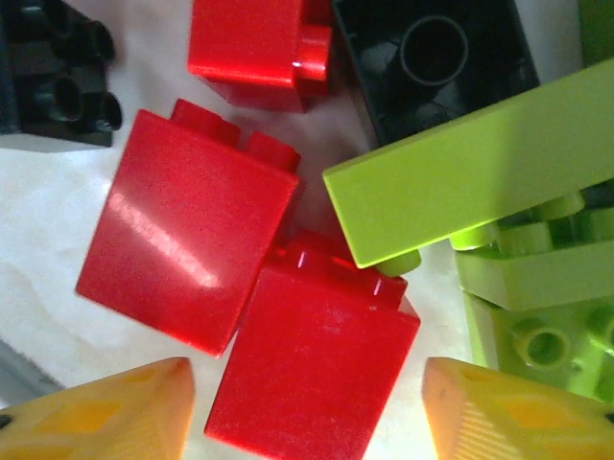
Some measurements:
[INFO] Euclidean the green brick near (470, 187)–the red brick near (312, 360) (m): 0.043
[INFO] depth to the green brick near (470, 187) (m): 0.066
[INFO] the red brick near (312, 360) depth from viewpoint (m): 0.073
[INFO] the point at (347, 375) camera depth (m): 0.073
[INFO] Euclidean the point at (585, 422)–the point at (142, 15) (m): 0.128
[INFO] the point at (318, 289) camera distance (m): 0.071
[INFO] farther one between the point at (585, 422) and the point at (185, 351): point at (185, 351)
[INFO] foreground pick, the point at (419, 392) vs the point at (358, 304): point at (358, 304)
